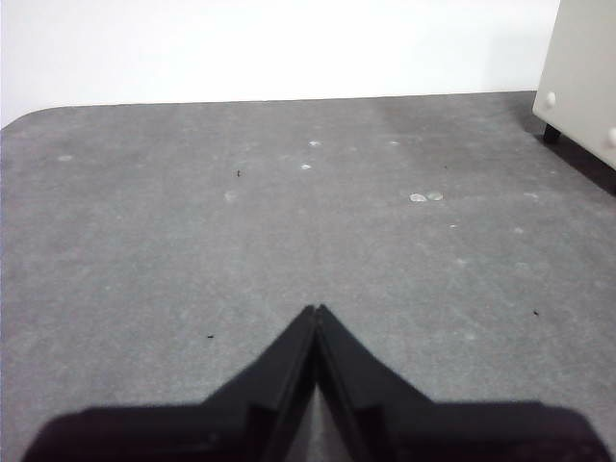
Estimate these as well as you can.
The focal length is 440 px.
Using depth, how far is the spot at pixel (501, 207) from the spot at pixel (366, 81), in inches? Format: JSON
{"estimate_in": 15.3}

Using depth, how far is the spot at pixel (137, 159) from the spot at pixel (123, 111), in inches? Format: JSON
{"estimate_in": 8.1}

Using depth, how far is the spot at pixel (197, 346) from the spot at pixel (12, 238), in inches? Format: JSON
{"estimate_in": 9.0}

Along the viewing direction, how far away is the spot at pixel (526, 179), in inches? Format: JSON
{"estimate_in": 18.5}

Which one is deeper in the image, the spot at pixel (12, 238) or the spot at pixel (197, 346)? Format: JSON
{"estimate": "spot at pixel (12, 238)"}

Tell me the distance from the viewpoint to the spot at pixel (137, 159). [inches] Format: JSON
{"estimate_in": 20.6}

